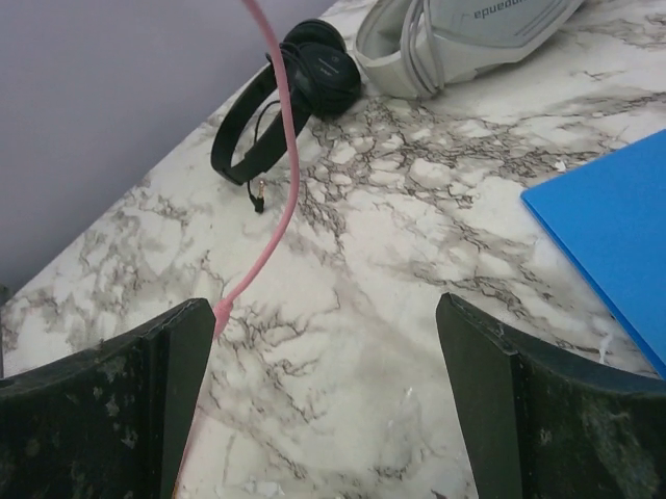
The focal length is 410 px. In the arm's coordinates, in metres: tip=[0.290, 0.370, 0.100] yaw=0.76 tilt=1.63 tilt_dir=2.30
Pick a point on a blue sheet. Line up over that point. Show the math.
Blue sheet: pixel (614, 230)
Spot straight below the gripper: (398, 397)
Error right in the image: about 0.123 m
Error up in the image: about 0.054 m
Image right, in the arm's axes = (cos(yaw), sin(yaw)) = (cos(0.76), sin(0.76)) = (0.725, 0.689)
Image up, in the arm's axes = (-sin(yaw), cos(yaw)) = (-0.689, 0.725)
Move = error right * image right + error up * image up = 0.123 * (0.725, 0.689) + 0.054 * (-0.689, 0.725) = (0.052, 0.124) m
Goal = tip + move = (0.290, 0.370) + (0.052, 0.124) = (0.342, 0.494) m
Length of the move = sqrt(0.052^2 + 0.124^2) = 0.134 m
Lined up before moving (within 0.02 m)? 0.134 >= 0.02, so no
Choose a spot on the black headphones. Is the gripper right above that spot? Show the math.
Black headphones: pixel (329, 81)
Spot straight below the gripper: (398, 397)
Error right in the image: about -0.013 m
Error up in the image: about 0.278 m
Image right, in the arm's axes = (cos(yaw), sin(yaw)) = (cos(0.76), sin(0.76)) = (0.725, 0.689)
Image up, in the arm's axes = (-sin(yaw), cos(yaw)) = (-0.689, 0.725)
Move = error right * image right + error up * image up = -0.013 * (0.725, 0.689) + 0.278 * (-0.689, 0.725) = (-0.201, 0.193) m
Goal = tip + move = (0.290, 0.370) + (-0.201, 0.193) = (0.089, 0.563) m
Length of the move = sqrt((-0.201)^2 + 0.193^2) = 0.279 m
Lined up (within 0.02 m)? 0.279 >= 0.02, so no
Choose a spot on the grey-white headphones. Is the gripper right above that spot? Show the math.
Grey-white headphones: pixel (468, 31)
Spot straight below the gripper: (398, 397)
Error right in the image: about 0.102 m
Error up in the image: about 0.218 m
Image right, in the arm's axes = (cos(yaw), sin(yaw)) = (cos(0.76), sin(0.76)) = (0.725, 0.689)
Image up, in the arm's axes = (-sin(yaw), cos(yaw)) = (-0.689, 0.725)
Move = error right * image right + error up * image up = 0.102 * (0.725, 0.689) + 0.218 * (-0.689, 0.725) = (-0.076, 0.228) m
Goal = tip + move = (0.290, 0.370) + (-0.076, 0.228) = (0.214, 0.598) m
Length of the move = sqrt((-0.076)^2 + 0.228^2) = 0.240 m
Lined up (within 0.02 m)? 0.240 >= 0.02, so no
